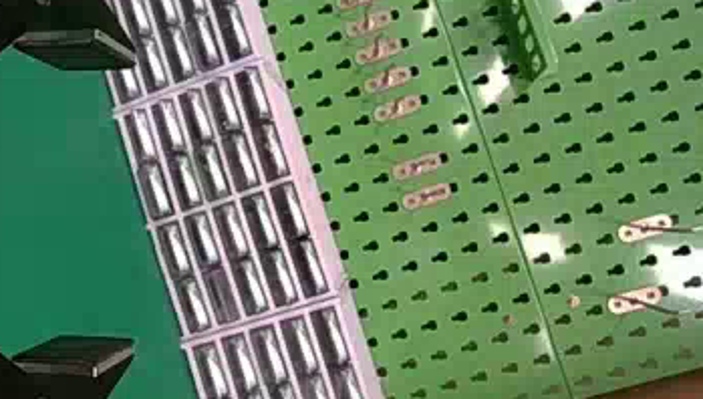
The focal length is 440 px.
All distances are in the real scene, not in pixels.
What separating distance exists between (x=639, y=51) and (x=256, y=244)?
0.650 m

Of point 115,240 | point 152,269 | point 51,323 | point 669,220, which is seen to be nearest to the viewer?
point 51,323

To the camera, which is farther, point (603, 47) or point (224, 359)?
point (603, 47)

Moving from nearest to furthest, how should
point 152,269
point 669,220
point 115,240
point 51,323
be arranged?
point 51,323 → point 115,240 → point 152,269 → point 669,220

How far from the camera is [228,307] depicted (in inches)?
22.45

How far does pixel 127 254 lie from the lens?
0.527 meters

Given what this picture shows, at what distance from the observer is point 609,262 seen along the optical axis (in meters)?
0.683

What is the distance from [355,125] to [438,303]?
317mm

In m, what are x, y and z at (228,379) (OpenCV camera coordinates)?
(-0.162, 0.237, 0.561)

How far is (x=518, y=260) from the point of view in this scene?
69.5 cm

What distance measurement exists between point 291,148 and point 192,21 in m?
0.219

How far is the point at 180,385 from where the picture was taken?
54.1 cm

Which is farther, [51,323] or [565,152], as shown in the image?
[565,152]

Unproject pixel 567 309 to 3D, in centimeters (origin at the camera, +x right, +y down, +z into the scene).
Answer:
(33.6, 17.2, 68.8)

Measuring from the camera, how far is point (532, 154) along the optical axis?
2.284 feet

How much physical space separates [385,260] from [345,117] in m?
0.244

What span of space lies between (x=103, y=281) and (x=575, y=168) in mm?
678

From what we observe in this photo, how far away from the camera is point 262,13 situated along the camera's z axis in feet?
2.412

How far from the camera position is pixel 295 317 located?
1.845 feet

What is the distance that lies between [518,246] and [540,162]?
13.9 centimetres

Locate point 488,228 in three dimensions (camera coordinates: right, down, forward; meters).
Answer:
(0.216, 0.046, 0.699)

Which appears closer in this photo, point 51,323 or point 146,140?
point 51,323

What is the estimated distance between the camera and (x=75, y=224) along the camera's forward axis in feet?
1.528
